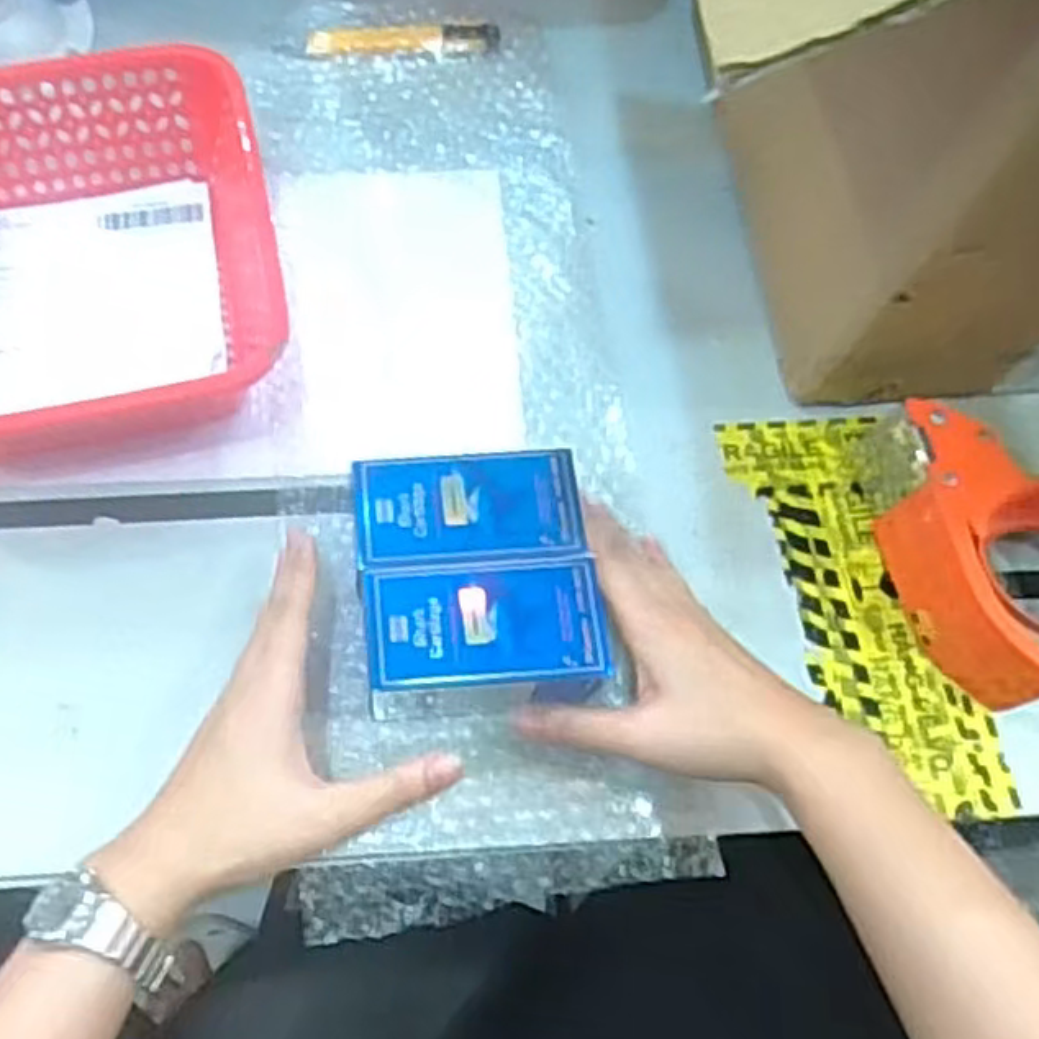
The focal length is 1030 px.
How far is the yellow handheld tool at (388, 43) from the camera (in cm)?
66.7
